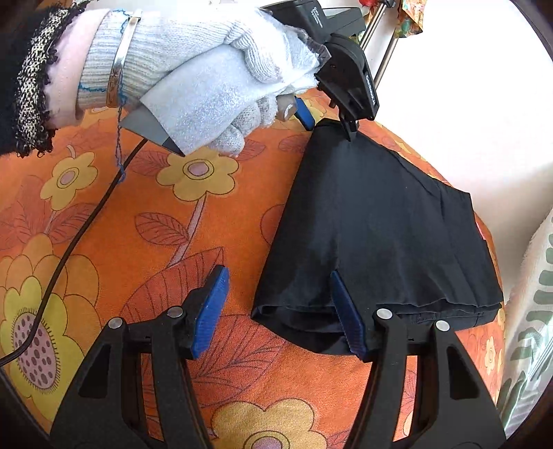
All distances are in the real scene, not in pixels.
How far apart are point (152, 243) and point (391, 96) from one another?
48.0cm

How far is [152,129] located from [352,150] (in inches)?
8.30

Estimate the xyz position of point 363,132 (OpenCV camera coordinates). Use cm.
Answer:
(15.0, -15.1, 33.2)

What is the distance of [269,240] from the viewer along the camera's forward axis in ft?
0.51

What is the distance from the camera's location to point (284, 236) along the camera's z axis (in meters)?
0.14

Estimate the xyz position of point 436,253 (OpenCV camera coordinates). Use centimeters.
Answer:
(17.2, 3.8, 18.2)

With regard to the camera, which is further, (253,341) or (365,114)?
(365,114)

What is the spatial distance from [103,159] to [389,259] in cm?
27.3

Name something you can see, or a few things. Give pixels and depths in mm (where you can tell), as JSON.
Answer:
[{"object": "orange flowered cloth", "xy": [145, 221], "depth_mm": 130}, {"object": "black cable", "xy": [69, 249]}, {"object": "black pants", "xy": [376, 235], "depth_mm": 167}]

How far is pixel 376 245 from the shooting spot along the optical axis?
0.523 feet

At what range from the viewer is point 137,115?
0.08m

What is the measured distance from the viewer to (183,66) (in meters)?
0.08

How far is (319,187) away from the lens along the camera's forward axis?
17.3 cm

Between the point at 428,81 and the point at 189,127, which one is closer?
the point at 189,127

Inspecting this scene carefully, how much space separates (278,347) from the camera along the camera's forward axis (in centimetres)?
11.1

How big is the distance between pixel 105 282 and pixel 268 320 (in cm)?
10.7

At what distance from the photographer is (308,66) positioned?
11.3cm

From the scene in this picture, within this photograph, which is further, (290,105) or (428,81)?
(428,81)
